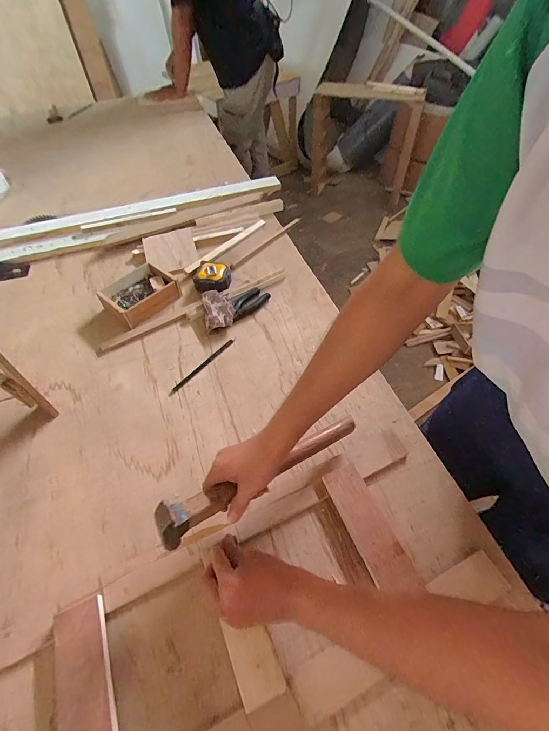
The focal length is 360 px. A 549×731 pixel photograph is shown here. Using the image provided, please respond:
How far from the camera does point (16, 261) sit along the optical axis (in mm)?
896

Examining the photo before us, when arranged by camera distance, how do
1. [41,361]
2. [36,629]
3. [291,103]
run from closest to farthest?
[36,629] → [41,361] → [291,103]

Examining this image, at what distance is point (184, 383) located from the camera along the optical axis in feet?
2.164

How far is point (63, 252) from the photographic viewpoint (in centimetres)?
91.8

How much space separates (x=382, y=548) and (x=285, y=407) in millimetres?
240

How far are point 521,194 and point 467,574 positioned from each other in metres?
0.458

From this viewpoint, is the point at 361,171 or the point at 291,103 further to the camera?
the point at 361,171

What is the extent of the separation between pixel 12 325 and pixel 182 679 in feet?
2.520

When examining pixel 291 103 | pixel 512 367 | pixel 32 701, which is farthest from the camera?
pixel 291 103

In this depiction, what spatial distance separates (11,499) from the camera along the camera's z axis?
0.551m

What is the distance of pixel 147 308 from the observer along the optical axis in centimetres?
77.8

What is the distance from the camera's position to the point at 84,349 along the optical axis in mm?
739

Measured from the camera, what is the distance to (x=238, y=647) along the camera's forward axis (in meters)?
0.406

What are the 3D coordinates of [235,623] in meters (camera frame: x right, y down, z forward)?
(-0.043, 0.285, 0.393)

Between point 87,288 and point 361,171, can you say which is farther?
point 361,171

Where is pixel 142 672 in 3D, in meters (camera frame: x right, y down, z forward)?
(-0.152, 0.353, 0.409)

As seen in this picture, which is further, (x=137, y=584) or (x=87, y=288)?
(x=87, y=288)

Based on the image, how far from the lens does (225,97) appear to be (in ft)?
7.038

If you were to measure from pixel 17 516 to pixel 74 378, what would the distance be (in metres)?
0.258

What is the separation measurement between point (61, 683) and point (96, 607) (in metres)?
0.072

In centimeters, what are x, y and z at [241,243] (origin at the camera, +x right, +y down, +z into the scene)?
(-8.5, -31.2, 90.7)

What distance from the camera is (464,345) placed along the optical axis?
5.146 ft

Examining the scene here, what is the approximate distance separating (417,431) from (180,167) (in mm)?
1284
